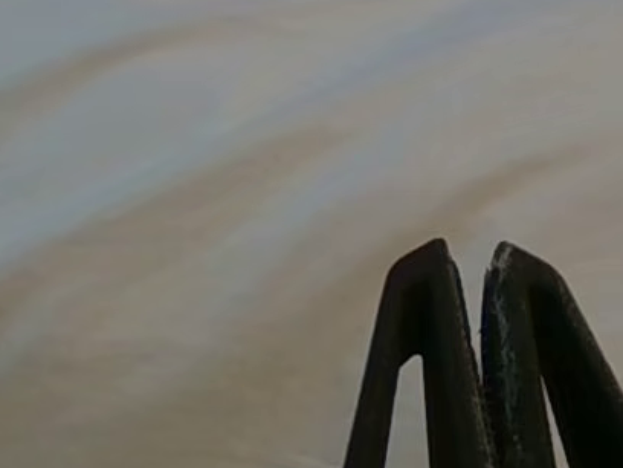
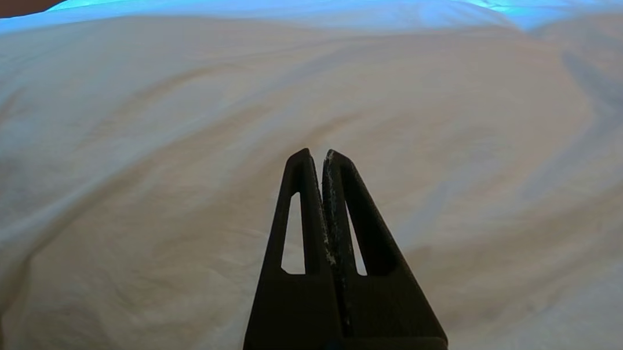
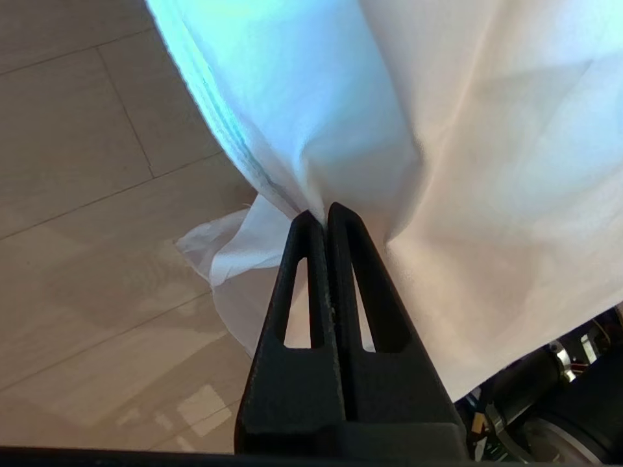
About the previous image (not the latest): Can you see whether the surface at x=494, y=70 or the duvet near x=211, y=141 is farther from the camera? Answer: The surface at x=494, y=70
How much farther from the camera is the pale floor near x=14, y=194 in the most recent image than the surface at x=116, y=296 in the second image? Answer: 22.7 centimetres
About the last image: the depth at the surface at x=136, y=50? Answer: Approximately 63.2 centimetres
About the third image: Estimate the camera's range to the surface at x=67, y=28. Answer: Approximately 58.8 centimetres
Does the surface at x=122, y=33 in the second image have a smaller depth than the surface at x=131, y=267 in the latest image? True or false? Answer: True
